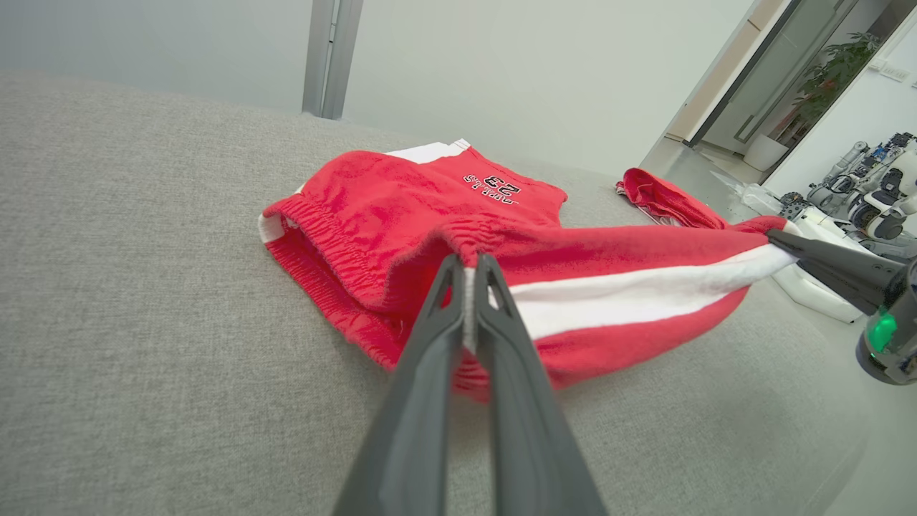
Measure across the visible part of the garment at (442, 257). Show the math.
True size ≈ 28.5 cm
Edges: (260, 236), (745, 292)
Size in pixels = √((745 − 260)² + (292 − 236)²) = 488 px
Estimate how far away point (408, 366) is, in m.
0.067
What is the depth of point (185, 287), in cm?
16.9
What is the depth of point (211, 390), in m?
0.143
